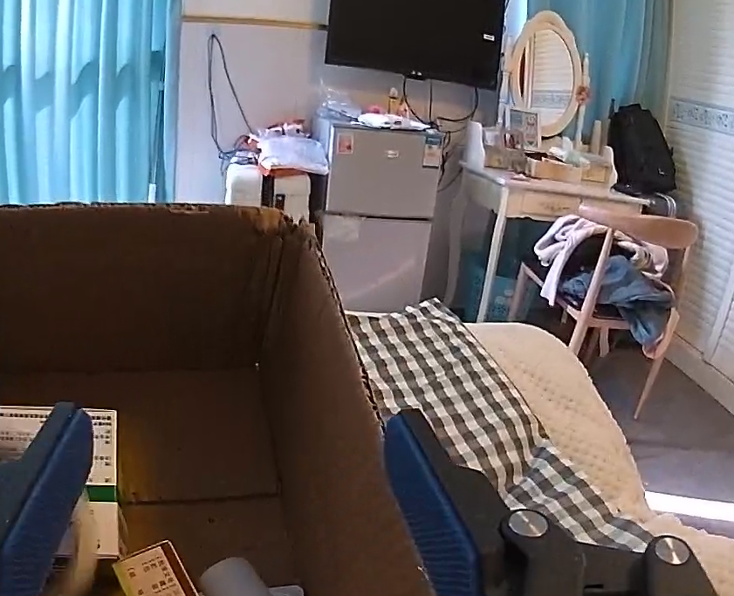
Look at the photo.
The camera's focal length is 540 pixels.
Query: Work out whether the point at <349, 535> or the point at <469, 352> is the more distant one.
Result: the point at <469, 352>
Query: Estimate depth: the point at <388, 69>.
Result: 75.8 inches
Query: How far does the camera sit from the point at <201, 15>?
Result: 68.3 inches
